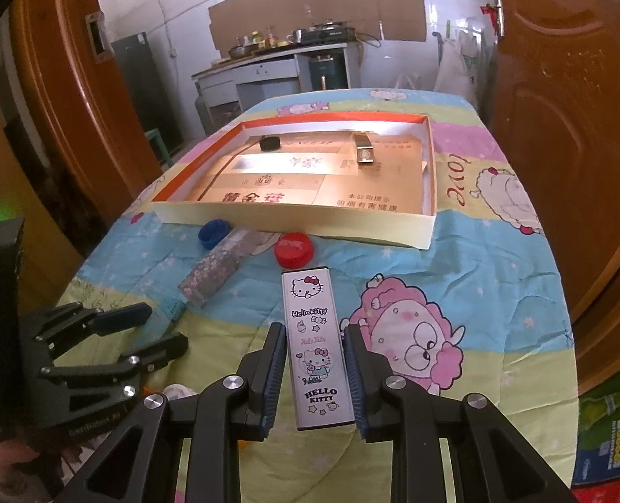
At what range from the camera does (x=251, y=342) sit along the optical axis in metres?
0.166

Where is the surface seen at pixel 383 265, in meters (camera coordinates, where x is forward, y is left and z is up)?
(0.188, -0.053, -0.010)

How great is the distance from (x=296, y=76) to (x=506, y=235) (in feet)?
5.781

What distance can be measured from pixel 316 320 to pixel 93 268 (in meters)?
0.319

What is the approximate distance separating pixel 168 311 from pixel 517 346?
0.851 feet

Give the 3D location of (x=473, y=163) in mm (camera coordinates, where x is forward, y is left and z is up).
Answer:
(274, -200, 111)

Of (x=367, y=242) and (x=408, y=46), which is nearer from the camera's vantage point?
(x=367, y=242)

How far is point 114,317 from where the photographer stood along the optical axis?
0.167 m

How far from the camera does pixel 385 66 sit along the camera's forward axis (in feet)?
5.226

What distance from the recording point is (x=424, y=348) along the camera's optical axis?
142 millimetres

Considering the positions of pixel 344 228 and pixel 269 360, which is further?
pixel 344 228

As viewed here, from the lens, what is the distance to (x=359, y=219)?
194 mm

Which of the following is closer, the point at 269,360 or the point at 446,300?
the point at 269,360

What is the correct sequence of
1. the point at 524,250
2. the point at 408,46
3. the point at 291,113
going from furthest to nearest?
the point at 408,46 → the point at 291,113 → the point at 524,250

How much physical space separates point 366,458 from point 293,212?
17.9 centimetres

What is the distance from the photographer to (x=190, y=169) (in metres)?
0.326

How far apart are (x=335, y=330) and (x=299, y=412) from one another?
0.131 ft

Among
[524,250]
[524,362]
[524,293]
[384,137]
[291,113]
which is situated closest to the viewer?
[524,362]

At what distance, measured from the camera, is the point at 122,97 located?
0.298 m

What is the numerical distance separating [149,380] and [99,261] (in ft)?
0.692

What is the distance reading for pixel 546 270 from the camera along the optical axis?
15.4cm

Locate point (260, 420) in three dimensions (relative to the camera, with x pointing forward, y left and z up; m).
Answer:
(0.064, 0.014, -0.047)

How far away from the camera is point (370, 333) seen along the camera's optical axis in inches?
6.15
